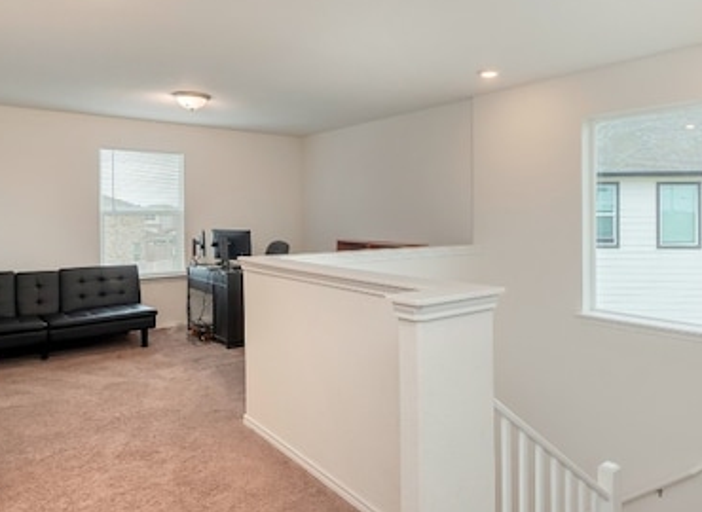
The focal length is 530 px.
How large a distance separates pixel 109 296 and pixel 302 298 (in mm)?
3977

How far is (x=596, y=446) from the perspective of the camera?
12.6 feet

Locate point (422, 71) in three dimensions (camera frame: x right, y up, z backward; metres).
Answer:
(0.58, 1.47, -4.06)

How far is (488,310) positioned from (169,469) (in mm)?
2082

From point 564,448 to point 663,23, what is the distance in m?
3.20

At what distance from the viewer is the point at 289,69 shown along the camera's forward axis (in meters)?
4.13

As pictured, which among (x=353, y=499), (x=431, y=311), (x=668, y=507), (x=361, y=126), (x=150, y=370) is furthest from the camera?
(x=361, y=126)

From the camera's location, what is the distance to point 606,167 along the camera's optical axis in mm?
3897

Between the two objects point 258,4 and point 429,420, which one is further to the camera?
point 258,4

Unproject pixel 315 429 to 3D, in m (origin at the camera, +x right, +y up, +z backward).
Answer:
(-0.16, -0.90, -2.85)

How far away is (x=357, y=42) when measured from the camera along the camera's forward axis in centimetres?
343

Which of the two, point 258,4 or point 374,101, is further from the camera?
point 374,101

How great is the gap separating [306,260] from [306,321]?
686 mm

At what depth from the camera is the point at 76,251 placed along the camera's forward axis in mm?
6330

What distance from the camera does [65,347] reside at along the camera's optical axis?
19.3 ft

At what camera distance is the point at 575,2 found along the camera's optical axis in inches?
103

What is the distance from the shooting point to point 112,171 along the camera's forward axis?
6.45m

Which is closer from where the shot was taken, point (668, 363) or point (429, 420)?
point (429, 420)

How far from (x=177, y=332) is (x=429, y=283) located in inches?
198

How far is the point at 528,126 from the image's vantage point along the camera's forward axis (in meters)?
4.34

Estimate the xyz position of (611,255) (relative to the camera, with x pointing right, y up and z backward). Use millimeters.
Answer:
(2080, 8, -3912)

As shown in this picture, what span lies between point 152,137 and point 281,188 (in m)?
1.72

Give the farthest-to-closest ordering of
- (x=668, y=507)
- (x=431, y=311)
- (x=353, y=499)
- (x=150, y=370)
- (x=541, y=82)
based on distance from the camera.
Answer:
1. (x=150, y=370)
2. (x=541, y=82)
3. (x=668, y=507)
4. (x=353, y=499)
5. (x=431, y=311)
